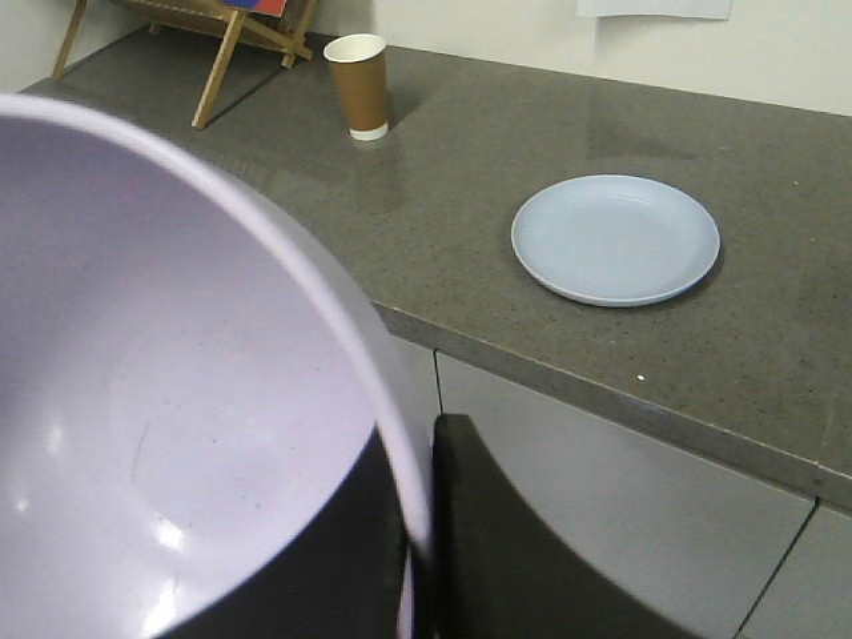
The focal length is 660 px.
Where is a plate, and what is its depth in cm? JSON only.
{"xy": [615, 240], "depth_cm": 76.3}
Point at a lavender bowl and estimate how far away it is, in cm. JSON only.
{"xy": [159, 400], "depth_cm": 16.1}
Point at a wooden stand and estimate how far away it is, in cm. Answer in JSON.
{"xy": [221, 67], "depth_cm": 107.6}
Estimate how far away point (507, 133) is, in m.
0.977
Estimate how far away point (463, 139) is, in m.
0.978
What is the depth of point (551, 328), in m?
0.686
